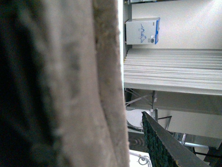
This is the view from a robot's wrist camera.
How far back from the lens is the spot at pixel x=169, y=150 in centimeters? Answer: 6.5 centimetres.
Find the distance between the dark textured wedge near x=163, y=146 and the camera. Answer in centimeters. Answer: 7.0 centimetres.
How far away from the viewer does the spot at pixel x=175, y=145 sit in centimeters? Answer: 6.8 centimetres.
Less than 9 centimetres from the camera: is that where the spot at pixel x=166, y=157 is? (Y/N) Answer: Y.
